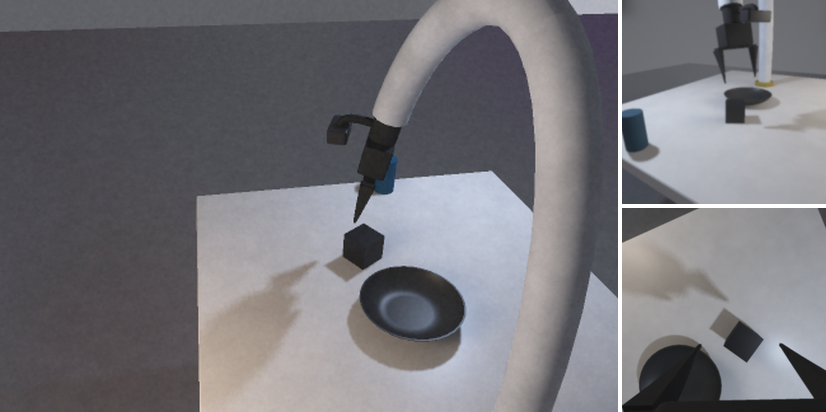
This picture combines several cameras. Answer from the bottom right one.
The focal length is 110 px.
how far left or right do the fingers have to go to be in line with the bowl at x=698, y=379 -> left by 9.1 cm
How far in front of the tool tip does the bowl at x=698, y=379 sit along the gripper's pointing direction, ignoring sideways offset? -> about 9.0 cm
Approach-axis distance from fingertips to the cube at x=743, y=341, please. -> about 6.0 cm
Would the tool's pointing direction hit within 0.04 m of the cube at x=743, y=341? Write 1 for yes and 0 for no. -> 1
